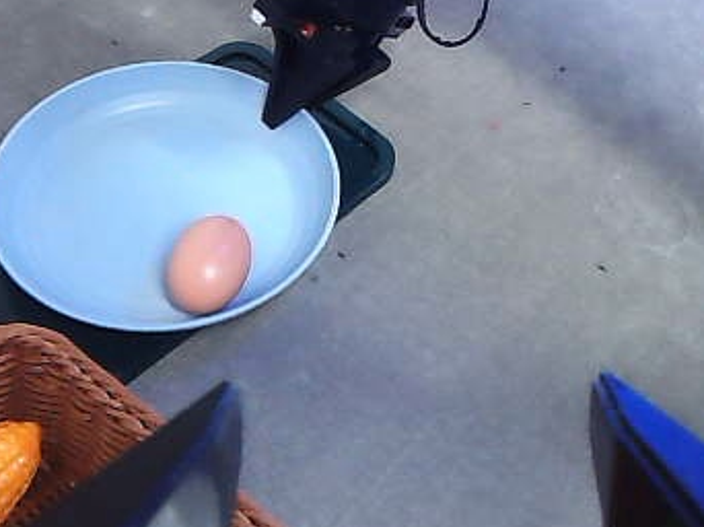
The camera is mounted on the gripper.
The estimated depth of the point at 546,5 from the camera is 75.4 cm.
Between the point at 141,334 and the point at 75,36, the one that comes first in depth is the point at 141,334.
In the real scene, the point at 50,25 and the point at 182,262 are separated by 25.8 cm, point to point.
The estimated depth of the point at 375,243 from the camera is 59.5 cm.
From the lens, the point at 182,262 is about 54.0 cm away.
